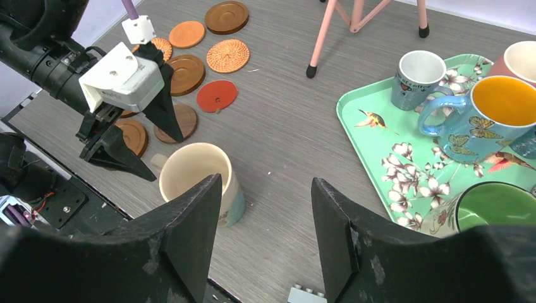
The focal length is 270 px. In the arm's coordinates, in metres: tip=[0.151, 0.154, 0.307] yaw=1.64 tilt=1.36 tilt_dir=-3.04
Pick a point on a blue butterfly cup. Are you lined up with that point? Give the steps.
Blue butterfly cup: pixel (475, 136)
Where the gripper would land if lowered straight down: (295, 254)
Error right in the picture ≈ 0.257 m
Error up in the picture ≈ 0.140 m
Picture right, in the arm's axes = (cos(yaw), sin(yaw)) = (cos(1.64), sin(1.64)) = (-0.069, 0.998)
Picture up, in the arm's axes = (-sin(yaw), cos(yaw)) = (-0.998, -0.069)
Move = error right × picture right + error up × picture up = 0.257 × (-0.069, 0.998) + 0.140 × (-0.998, -0.069) = (-0.157, 0.247) m
New position = tip + move = (0.151, 0.154) + (-0.157, 0.247) = (-0.006, 0.401) m
Distance to move = √((-0.157)² + 0.247²) = 0.293 m
Lined up (within 0.02 m)? 0.293 ≥ 0.02, so no
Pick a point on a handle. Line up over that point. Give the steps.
Handle: pixel (449, 101)
Where the gripper would land if lowered straight down: (295, 254)
Error right in the picture ≈ 0.226 m
Error up in the picture ≈ 0.184 m
Picture right, in the arm's axes = (cos(yaw), sin(yaw)) = (cos(1.64), sin(1.64)) = (-0.069, 0.998)
Picture up, in the arm's axes = (-sin(yaw), cos(yaw)) = (-0.998, -0.069)
Move = error right × picture right + error up × picture up = 0.226 × (-0.069, 0.998) + 0.184 × (-0.998, -0.069) = (-0.199, 0.213) m
New position = tip + move = (0.151, 0.154) + (-0.199, 0.213) = (-0.048, 0.367) m
Distance to move = √((-0.199)² + 0.213²) = 0.291 m
Lined up before the move (within 0.02 m)? 0.291 ≥ 0.02, so no
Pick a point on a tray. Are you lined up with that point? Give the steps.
Tray: pixel (412, 172)
Where the gripper would land if lowered straight down: (295, 254)
Error right in the picture ≈ 0.195 m
Error up in the picture ≈ 0.123 m
Picture right, in the arm's axes = (cos(yaw), sin(yaw)) = (cos(1.64), sin(1.64)) = (-0.069, 0.998)
Picture up, in the arm's axes = (-sin(yaw), cos(yaw)) = (-0.998, -0.069)
Move = error right × picture right + error up × picture up = 0.195 × (-0.069, 0.998) + 0.123 × (-0.998, -0.069) = (-0.136, 0.186) m
New position = tip + move = (0.151, 0.154) + (-0.136, 0.186) = (0.015, 0.340) m
Distance to move = √((-0.136)² + 0.186²) = 0.230 m
Lined up (within 0.02 m)? 0.230 ≥ 0.02, so no
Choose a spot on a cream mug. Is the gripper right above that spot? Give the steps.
Cream mug: pixel (200, 160)
Where the gripper would land if lowered straight down: (295, 254)
Error right in the picture ≈ -0.120 m
Error up in the picture ≈ 0.108 m
Picture right, in the arm's axes = (cos(yaw), sin(yaw)) = (cos(1.64), sin(1.64)) = (-0.069, 0.998)
Picture up, in the arm's axes = (-sin(yaw), cos(yaw)) = (-0.998, -0.069)
Move = error right × picture right + error up × picture up = -0.120 × (-0.069, 0.998) + 0.108 × (-0.998, -0.069) = (-0.100, -0.127) m
New position = tip + move = (0.151, 0.154) + (-0.100, -0.127) = (0.051, 0.027) m
Distance to move = √((-0.100)² + (-0.127)²) = 0.162 m
Lined up (within 0.02 m)? 0.162 ≥ 0.02, so no
